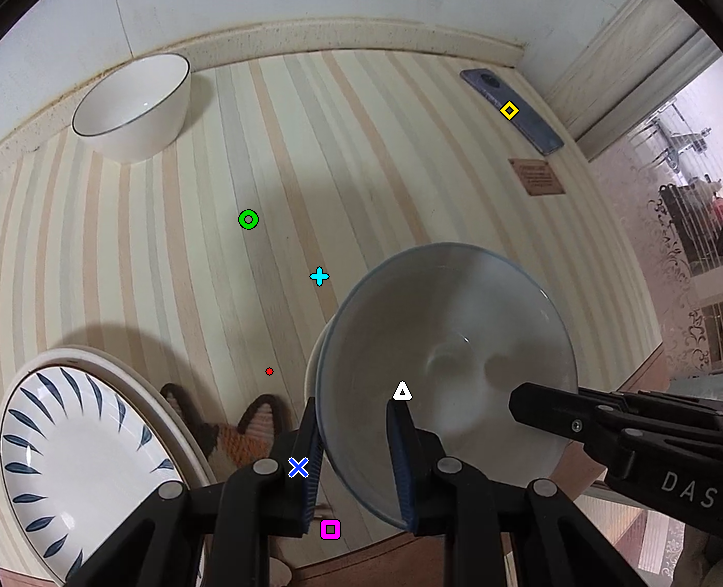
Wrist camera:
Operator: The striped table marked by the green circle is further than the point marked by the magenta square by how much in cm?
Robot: Roughly 5.1 cm
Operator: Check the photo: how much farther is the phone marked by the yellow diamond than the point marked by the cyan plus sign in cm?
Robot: Roughly 11.1 cm
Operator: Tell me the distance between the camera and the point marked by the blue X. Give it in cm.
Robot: Roughly 7.5 cm
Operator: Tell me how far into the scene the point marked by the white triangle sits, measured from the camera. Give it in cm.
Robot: Roughly 14.3 cm
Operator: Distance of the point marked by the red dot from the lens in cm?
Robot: Roughly 19.3 cm
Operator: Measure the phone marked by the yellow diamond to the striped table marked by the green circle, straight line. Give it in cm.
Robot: Roughly 34.7 cm
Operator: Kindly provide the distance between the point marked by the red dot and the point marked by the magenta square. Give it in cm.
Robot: Roughly 11.6 cm
